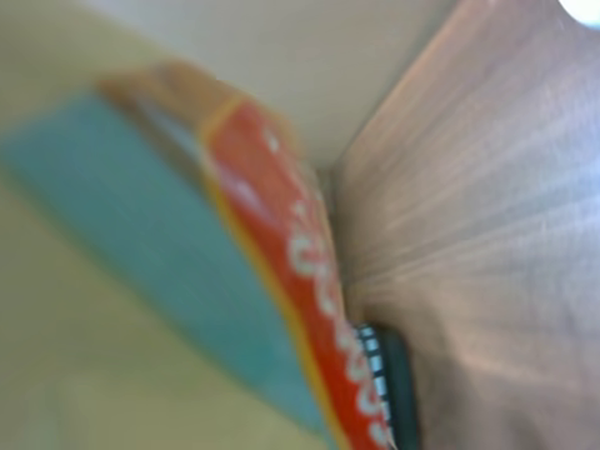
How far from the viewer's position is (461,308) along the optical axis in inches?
18.11

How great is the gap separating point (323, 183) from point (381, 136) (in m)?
0.358

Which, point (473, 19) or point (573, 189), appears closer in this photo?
point (573, 189)

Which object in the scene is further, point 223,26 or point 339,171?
point 339,171

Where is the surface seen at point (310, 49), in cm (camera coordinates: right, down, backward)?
(1.3, -21.6, -49.7)

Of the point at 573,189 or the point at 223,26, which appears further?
the point at 223,26

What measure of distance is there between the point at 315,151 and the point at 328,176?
5.96 inches

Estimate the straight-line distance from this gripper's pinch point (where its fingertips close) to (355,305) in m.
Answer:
0.797

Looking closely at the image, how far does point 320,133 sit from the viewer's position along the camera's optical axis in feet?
2.483

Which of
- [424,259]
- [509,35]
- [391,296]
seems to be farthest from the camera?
[391,296]

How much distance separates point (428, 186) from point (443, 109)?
9.9cm

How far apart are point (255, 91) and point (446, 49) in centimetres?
26.5

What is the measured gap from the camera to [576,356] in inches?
12.10

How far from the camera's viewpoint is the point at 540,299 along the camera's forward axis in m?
0.340

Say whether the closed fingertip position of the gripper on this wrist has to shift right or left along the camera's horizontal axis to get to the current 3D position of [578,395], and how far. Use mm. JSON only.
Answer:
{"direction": "right", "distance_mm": 214}

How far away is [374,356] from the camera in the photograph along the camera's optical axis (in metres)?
0.625

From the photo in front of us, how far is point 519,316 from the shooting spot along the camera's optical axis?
0.368m

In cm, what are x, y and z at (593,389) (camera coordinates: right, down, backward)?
(21.3, 11.9, -29.6)

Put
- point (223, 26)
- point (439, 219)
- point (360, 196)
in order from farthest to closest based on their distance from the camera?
point (360, 196) → point (439, 219) → point (223, 26)

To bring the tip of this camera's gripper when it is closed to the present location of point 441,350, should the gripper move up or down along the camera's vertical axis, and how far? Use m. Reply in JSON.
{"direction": "down", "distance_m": 0.124}

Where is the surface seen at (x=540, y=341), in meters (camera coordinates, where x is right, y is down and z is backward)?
(0.203, 0.099, -0.344)

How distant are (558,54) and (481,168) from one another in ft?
0.407

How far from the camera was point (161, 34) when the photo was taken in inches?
17.18

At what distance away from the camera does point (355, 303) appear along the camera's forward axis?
0.869m

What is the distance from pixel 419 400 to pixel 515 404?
0.230 metres

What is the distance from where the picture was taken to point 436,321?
0.522 metres

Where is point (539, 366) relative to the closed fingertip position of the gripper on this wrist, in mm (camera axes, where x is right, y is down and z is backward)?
(206, 87, -253)
